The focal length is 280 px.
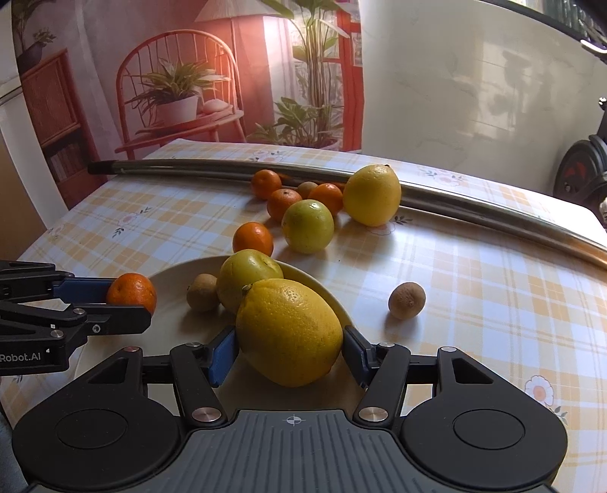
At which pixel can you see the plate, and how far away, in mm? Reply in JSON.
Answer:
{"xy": [171, 277], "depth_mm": 223}

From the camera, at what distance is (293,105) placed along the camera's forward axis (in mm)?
921

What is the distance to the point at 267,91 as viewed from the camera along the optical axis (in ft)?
2.80

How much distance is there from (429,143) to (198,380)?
4.629 feet

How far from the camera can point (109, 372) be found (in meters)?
0.07

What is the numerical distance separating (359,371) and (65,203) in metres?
1.15

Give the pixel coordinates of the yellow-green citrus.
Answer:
[249, 275]

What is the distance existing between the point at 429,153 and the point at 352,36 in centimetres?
67.1

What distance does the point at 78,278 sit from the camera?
166 mm

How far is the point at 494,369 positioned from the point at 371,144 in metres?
1.31

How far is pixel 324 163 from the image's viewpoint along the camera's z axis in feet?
1.38

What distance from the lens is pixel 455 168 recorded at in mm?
1169

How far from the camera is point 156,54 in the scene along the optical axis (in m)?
0.62

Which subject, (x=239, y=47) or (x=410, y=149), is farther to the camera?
(x=410, y=149)

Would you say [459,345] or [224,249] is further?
[224,249]

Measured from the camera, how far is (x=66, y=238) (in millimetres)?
345

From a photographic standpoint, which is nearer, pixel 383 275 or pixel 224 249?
pixel 383 275

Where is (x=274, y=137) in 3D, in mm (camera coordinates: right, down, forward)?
(-66, -476, 986)

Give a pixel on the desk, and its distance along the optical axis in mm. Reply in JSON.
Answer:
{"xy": [493, 273], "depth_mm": 231}

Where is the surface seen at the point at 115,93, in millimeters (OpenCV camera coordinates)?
(-562, -548, 647)

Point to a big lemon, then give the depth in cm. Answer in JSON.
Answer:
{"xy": [290, 332], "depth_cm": 12.0}
